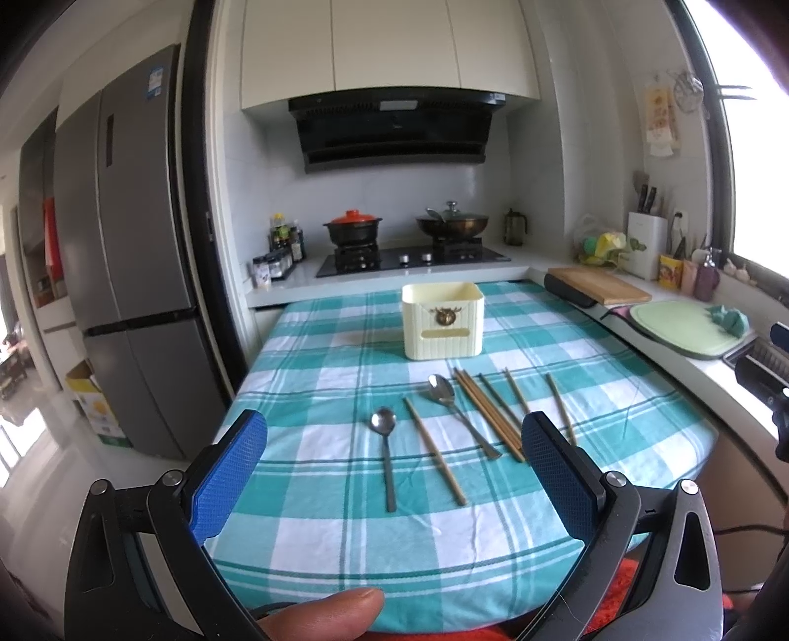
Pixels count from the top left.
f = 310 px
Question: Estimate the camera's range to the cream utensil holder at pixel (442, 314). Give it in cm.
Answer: It's roughly 57.1 cm from the lens.

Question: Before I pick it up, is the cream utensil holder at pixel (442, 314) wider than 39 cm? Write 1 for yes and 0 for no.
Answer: 0

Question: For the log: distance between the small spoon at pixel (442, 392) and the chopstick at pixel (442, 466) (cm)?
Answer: Best guess: 14.9 cm.

